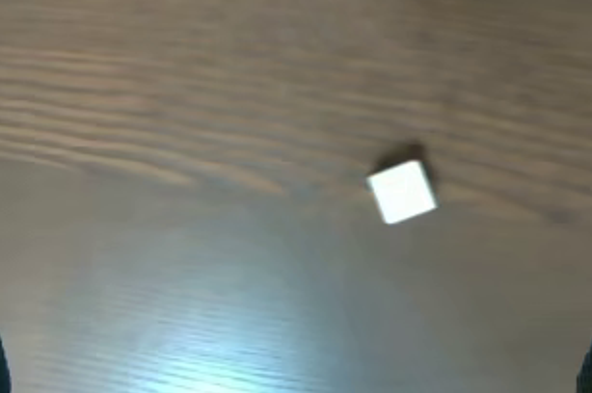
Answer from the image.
Hey, how wide's the white block at pixel [400, 185], in cm? Round it.
Answer:
The white block at pixel [400, 185]: about 3 cm.
